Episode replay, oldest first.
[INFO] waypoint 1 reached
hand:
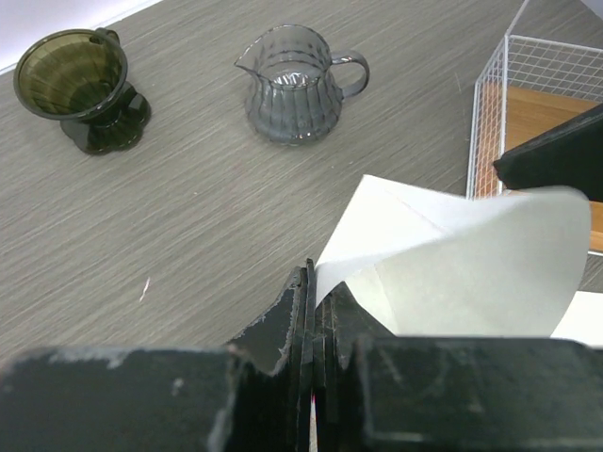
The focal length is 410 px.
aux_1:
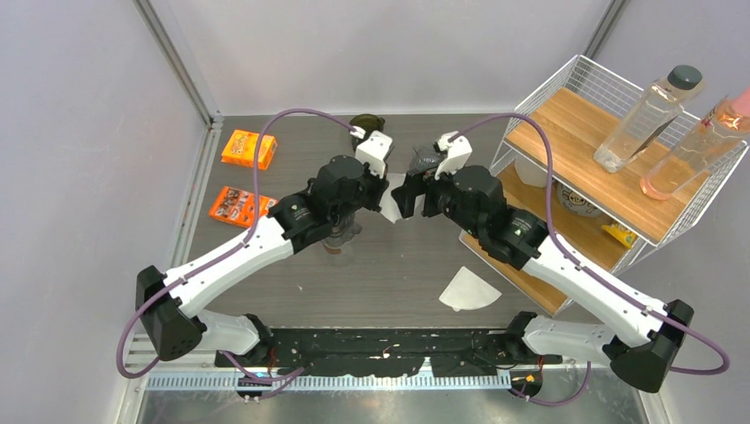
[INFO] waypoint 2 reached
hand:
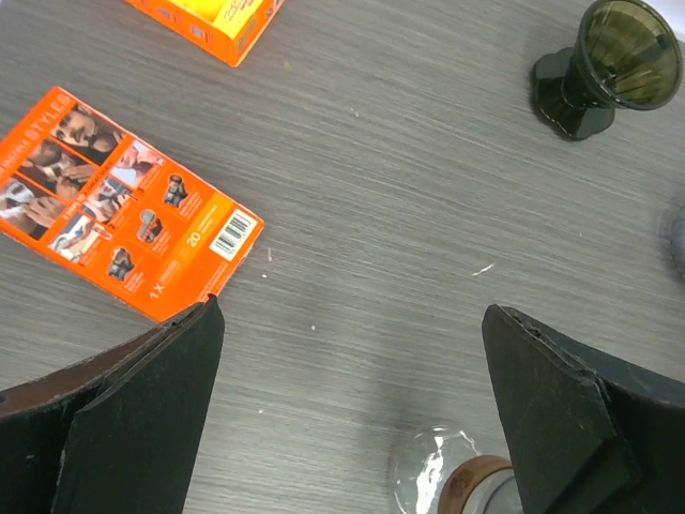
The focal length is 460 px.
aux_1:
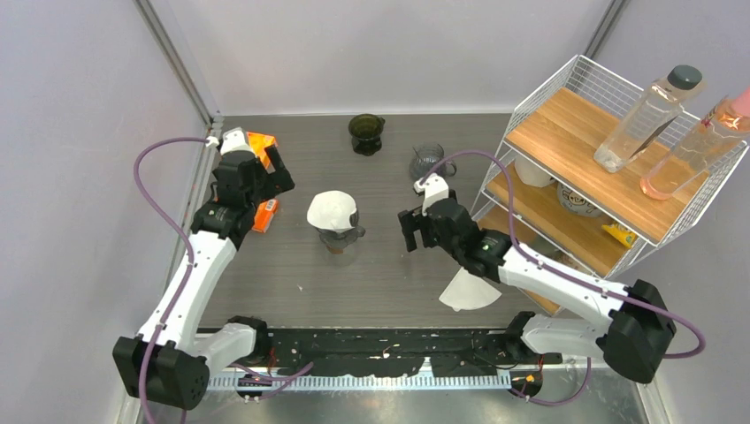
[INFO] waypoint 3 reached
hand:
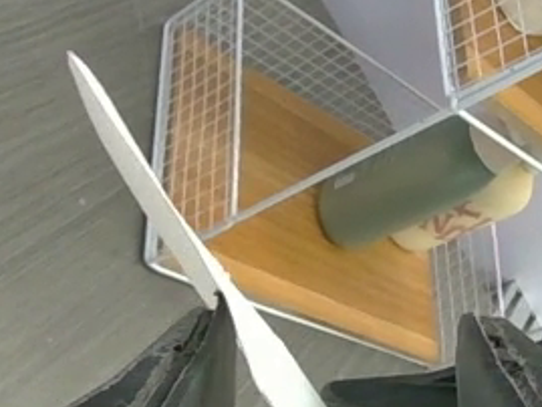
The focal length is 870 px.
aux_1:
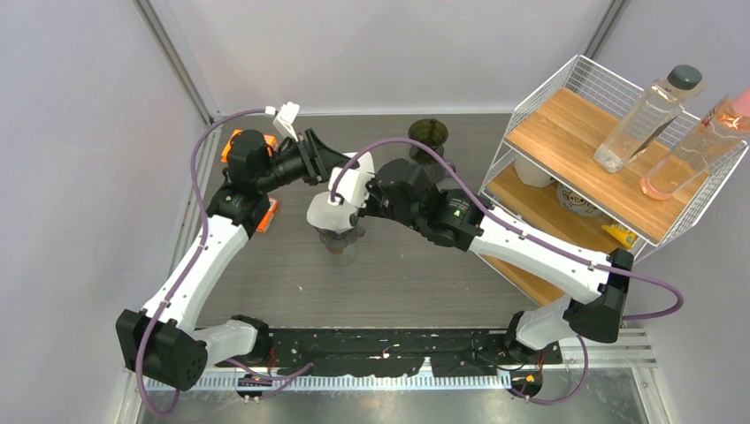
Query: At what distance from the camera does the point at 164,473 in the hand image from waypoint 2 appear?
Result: 0.107 m.
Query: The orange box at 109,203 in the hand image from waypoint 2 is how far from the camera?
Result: 0.328 m.
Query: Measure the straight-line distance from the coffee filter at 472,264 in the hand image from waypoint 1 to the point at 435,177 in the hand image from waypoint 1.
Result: 0.328 m.
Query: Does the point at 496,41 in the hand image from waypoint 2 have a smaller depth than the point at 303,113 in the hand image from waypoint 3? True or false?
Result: True.
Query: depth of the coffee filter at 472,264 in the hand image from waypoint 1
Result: 0.148 m.
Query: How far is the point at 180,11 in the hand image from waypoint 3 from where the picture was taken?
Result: 0.652 m.
